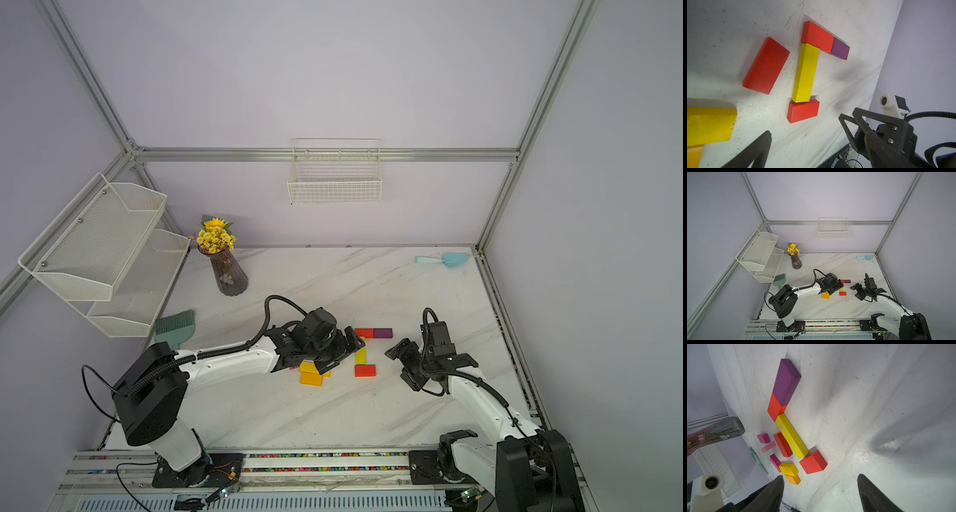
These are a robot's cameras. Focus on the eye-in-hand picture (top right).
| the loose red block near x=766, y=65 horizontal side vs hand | Left. |
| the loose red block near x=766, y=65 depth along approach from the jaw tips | 4.6 cm. |
